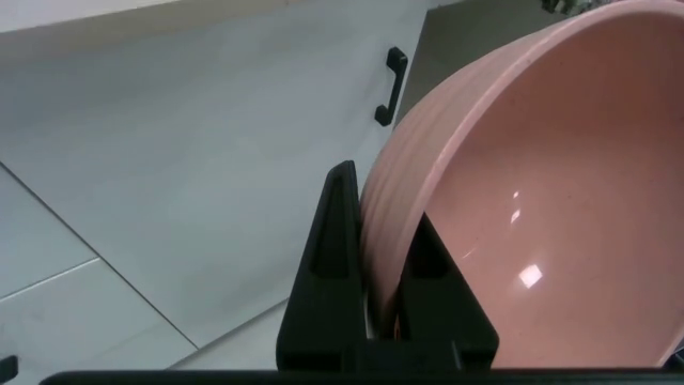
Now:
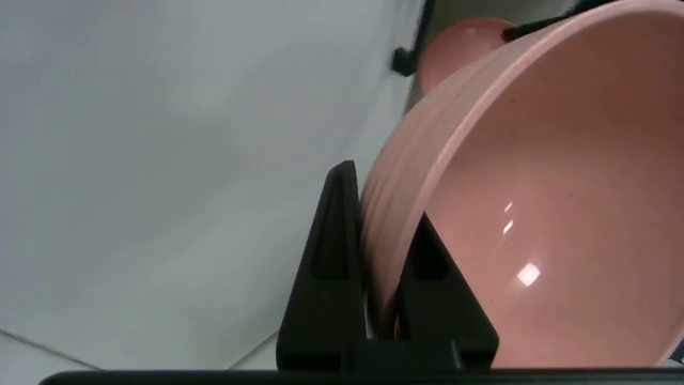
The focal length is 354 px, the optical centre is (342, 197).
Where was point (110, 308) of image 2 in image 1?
[164, 267]
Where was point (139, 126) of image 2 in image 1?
[202, 161]
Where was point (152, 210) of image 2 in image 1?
[200, 207]
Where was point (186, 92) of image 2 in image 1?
[230, 143]
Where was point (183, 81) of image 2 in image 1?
[229, 137]
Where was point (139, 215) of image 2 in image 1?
[192, 210]
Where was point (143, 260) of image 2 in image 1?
[189, 238]
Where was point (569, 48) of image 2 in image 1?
on the gripper
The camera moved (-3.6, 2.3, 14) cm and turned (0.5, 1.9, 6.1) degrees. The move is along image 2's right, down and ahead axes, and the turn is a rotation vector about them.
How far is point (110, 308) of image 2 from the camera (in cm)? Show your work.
Same point in image 1: (164, 267)
Lens distortion: small
Without the rotation = (164, 267) rotated by (-0.5, -1.9, -6.1) degrees = (158, 291)
Shift in x = 158 - 110 = 48 px
Pixels from centre = 158 - 342 = -184 px
Depth = (focal length * move right - pixels from centre * move ahead) / shift = (354 * (-3.6) - (-184) * 14) / 48 = (-1274.4 - (-2576)) / 48 = 1301.6 / 48 = 27.1 cm
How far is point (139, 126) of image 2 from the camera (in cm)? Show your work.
Same point in image 1: (202, 161)
Lens distortion: small
Without the rotation = (202, 161) rotated by (-0.5, -1.9, -6.1) degrees = (185, 180)
Shift in y = 180 - 126 = 54 px
Pixels from centre = 180 - 197 = -17 px
Depth = (focal length * move down - pixels from centre * move ahead) / shift = (354 * 2.3 - (-17) * 14) / 54 = (814.2 - (-238)) / 54 = 1052.2 / 54 = 19.5 cm
